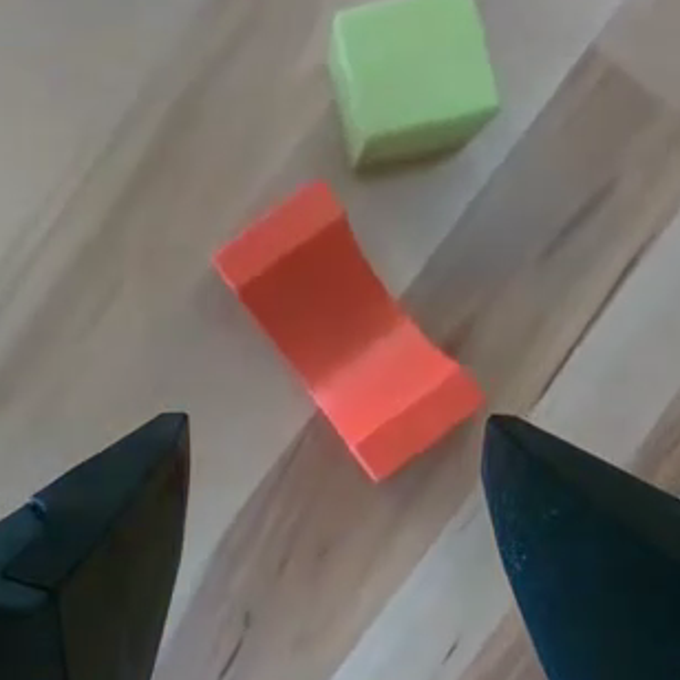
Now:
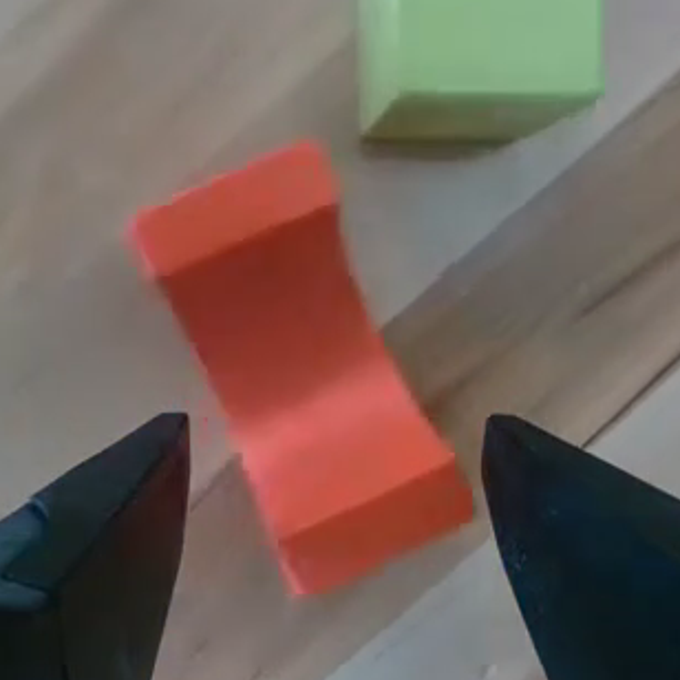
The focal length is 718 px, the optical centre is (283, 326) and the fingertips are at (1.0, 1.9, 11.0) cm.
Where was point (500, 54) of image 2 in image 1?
[428, 95]
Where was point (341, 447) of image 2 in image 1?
[384, 381]
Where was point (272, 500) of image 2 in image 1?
[343, 426]
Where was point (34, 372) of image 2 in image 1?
[163, 376]
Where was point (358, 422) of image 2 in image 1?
[392, 364]
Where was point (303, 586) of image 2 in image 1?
[376, 475]
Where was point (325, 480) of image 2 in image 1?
[377, 404]
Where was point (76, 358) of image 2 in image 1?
[189, 361]
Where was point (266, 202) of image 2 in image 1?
[297, 225]
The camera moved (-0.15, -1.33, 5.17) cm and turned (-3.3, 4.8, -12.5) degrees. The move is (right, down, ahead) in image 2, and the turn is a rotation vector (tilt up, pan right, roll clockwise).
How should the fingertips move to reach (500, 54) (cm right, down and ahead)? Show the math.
Match in image 1: (428, 95)
Lens distortion: small
With the camera's turn undone = (428, 95) rotated by (3.3, -4.8, 12.5) degrees = (420, 84)
Shift in x = 420 - 500 = -80 px
Pixels from centre = 420 - 283 = 137 px
Depth = (focal length · move right - pixels from centre · move ahead) / shift = (718 · (-0.15) - 137 · 5.17) / (-80) = (-107.7 - 708.29) / (-80) = -815.99 / (-80) = 10.2 cm
Right of the camera = (x - centre x) · depth / focal length = (500 - 283) · 10.2 / 718 = 3.1 cm
Down from the camera = (y - centre y) · depth / focal length = (54 - 326) · 10.2 / 718 = -3.9 cm
From the fingertips = (right, down, depth) - fingertips = (3.1, -3.9, 10.2) - (1.0, 1.9, 11.0) = (2.1, -5.8, -0.8) cm
Between the fingers? no
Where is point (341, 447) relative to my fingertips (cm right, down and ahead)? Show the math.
Match in image 1: (384, 381)
Lens distortion: small
With the camera's turn undone = (384, 381) rotated by (3.3, -4.8, 12.5) degrees = (314, 353)
Shift in y = 353 - 447 = -94 px
Pixels from centre = 353 - 326 = 27 px
Depth = (focal length · move down - pixels from centre · move ahead) / shift = (718 · (-1.33) - 27 · 5.17) / (-94) = (-954.94 - 139.59) / (-94) = -1094.53 / (-94) = 11.6 cm
Right of the camera = (x - centre x) · depth / focal length = (341 - 283) · 11.6 / 718 = 0.9 cm
Down from the camera = (y - centre y) · depth / focal length = (447 - 326) · 11.6 / 718 = 2.0 cm
From the fingertips = (right, down, depth) - fingertips = (0.9, 2.0, 11.6) - (1.0, 1.9, 11.0) = (-0.1, 0.1, 0.6) cm
Between the fingers? maybe
